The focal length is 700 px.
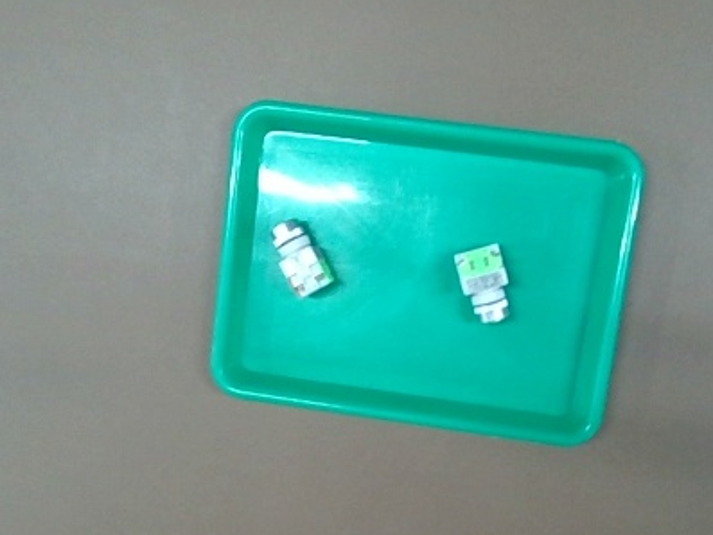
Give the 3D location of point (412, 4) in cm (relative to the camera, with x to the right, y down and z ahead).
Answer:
(4.7, -21.7, 59.9)

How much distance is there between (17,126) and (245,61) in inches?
8.47

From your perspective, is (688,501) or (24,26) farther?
(24,26)

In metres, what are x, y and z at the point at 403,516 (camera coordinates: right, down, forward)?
(0.043, 0.227, 0.616)

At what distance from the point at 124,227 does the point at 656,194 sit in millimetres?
462

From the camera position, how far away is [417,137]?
589mm

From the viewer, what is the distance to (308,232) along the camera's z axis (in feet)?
2.021

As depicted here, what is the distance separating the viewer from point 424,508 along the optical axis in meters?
0.614

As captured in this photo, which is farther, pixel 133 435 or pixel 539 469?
pixel 133 435

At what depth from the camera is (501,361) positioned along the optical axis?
60.0 centimetres

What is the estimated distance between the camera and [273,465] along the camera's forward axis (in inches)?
24.73

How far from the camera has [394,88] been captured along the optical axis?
1.978 ft

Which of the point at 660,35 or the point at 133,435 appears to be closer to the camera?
the point at 660,35

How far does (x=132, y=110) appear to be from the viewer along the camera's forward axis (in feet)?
2.065

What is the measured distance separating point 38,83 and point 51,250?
147 mm

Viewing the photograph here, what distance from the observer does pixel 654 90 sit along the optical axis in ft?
1.897

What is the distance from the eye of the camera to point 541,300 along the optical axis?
594 mm

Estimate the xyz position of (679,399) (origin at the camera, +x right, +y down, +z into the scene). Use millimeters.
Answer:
(280, 114, 585)

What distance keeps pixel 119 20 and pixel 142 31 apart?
0.023 m

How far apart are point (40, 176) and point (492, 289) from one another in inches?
16.30

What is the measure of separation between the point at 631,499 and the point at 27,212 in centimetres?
60.0
